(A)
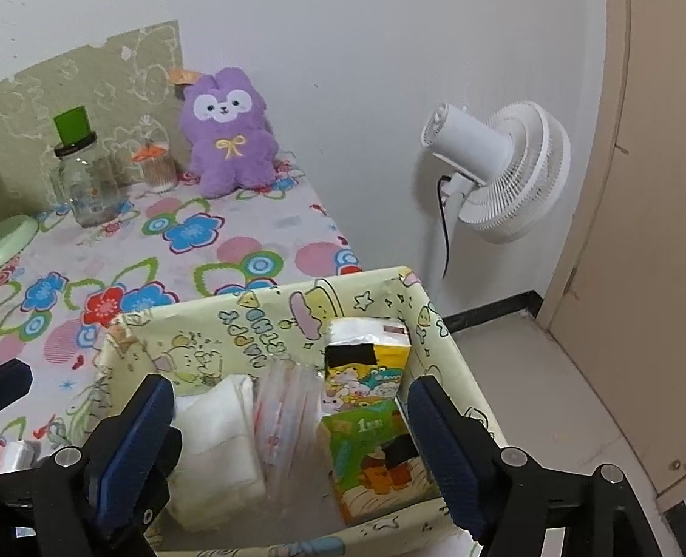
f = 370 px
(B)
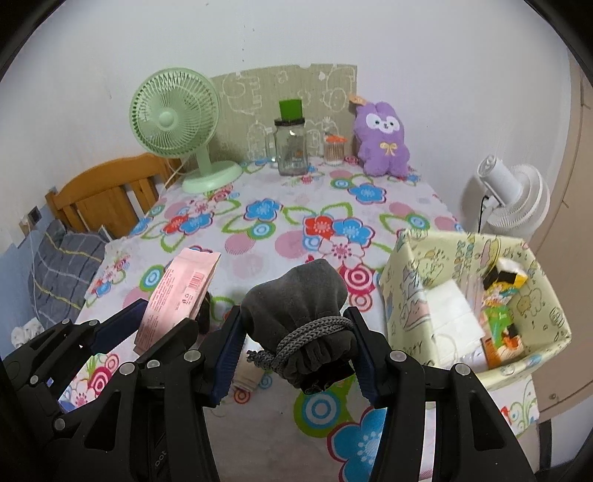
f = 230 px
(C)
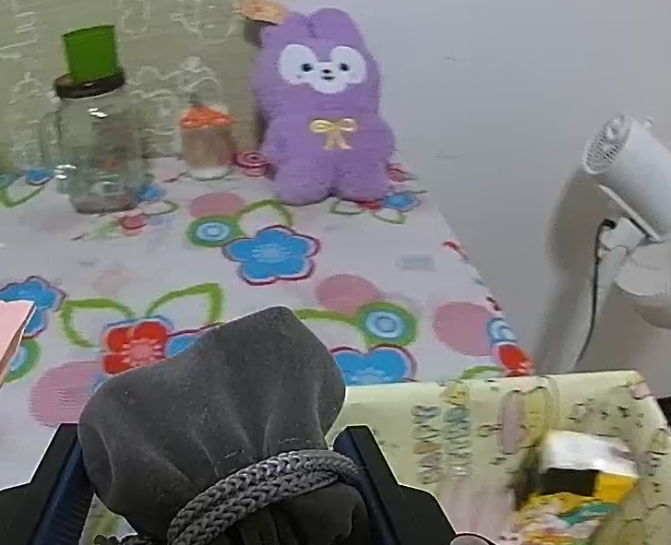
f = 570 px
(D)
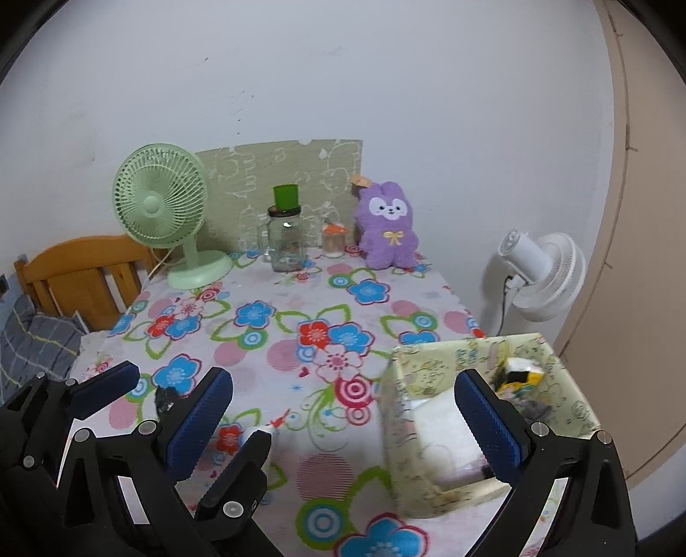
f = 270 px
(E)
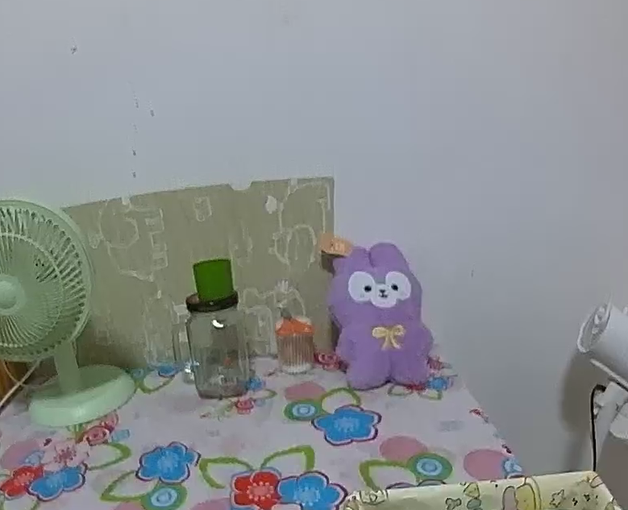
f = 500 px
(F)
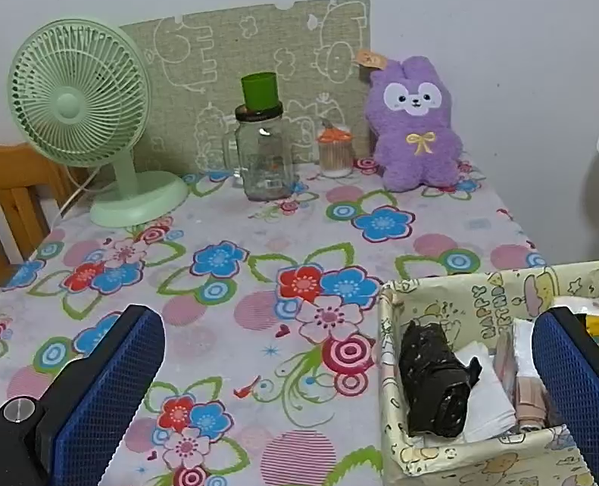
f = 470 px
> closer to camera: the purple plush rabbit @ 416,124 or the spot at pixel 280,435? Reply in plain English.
Of the two, the purple plush rabbit @ 416,124 and the spot at pixel 280,435, the one nearest the camera is the spot at pixel 280,435.
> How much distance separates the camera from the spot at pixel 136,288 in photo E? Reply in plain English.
The camera sees the spot at pixel 136,288 in photo E at a depth of 0.771 m.
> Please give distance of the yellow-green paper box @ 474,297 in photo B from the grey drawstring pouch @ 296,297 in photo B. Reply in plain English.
Going straight from the yellow-green paper box @ 474,297 in photo B to the grey drawstring pouch @ 296,297 in photo B covers 0.221 m.
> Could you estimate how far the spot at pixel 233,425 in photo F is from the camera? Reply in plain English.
The spot at pixel 233,425 in photo F appears at a camera distance of 0.372 m.
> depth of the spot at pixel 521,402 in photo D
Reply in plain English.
The depth at the spot at pixel 521,402 in photo D is 0.230 m.
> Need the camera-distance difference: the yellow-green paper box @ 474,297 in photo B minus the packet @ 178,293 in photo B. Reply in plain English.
The offset in depth of the yellow-green paper box @ 474,297 in photo B relative to the packet @ 178,293 in photo B is 0.052 m.
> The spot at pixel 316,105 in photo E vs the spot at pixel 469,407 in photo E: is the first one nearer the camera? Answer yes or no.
No.
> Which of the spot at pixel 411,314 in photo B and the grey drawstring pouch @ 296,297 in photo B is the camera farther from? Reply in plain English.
Between the spot at pixel 411,314 in photo B and the grey drawstring pouch @ 296,297 in photo B, the object deeper in the scene is the spot at pixel 411,314 in photo B.
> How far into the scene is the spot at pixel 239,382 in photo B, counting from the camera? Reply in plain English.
The estimated depth of the spot at pixel 239,382 in photo B from the camera is 0.196 m.
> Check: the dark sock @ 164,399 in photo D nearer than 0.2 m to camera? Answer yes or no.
No.
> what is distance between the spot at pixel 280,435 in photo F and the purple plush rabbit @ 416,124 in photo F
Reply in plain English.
From the spot at pixel 280,435 in photo F to the purple plush rabbit @ 416,124 in photo F it is 0.489 m.
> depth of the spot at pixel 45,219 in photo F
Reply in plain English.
The spot at pixel 45,219 in photo F appears at a camera distance of 0.906 m.
